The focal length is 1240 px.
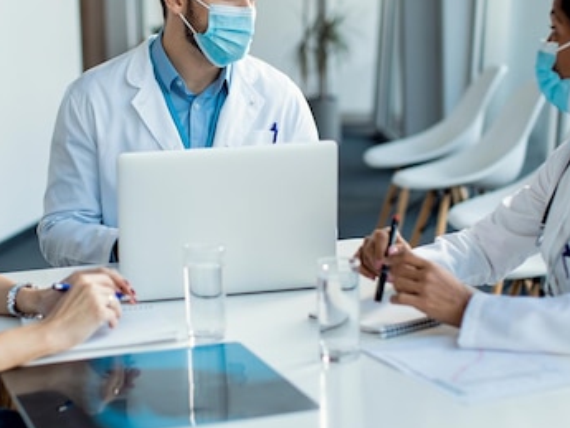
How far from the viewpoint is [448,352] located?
77.8 inches

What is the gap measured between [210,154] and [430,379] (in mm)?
603

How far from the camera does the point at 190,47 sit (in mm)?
3000

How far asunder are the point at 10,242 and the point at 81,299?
4212 millimetres

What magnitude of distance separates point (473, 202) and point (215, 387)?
2.68 meters

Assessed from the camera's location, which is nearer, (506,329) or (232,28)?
(506,329)

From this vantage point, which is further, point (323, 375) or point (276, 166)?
point (276, 166)

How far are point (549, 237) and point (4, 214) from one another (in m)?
4.07

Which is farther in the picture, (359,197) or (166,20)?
(359,197)

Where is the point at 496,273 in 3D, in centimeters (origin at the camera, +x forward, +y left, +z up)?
(251, -42, -12)

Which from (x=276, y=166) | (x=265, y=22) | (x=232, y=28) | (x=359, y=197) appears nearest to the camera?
(x=276, y=166)

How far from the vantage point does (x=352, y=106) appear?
936cm

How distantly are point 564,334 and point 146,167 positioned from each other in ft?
2.51

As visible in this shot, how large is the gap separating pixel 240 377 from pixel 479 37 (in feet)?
17.7

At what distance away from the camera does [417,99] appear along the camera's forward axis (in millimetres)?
7839

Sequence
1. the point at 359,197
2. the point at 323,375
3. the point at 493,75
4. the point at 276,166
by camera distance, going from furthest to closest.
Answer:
the point at 359,197 > the point at 493,75 > the point at 276,166 > the point at 323,375

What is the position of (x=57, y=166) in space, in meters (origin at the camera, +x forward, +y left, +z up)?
(2.95, 0.55, 0.11)

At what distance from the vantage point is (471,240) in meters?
2.49

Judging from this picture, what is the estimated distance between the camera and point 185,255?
7.02 feet

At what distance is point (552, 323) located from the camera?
76.6 inches

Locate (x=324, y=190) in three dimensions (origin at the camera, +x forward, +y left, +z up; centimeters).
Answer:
(226, -7, 4)

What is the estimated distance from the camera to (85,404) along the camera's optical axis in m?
1.76

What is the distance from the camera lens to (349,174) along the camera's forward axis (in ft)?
25.4
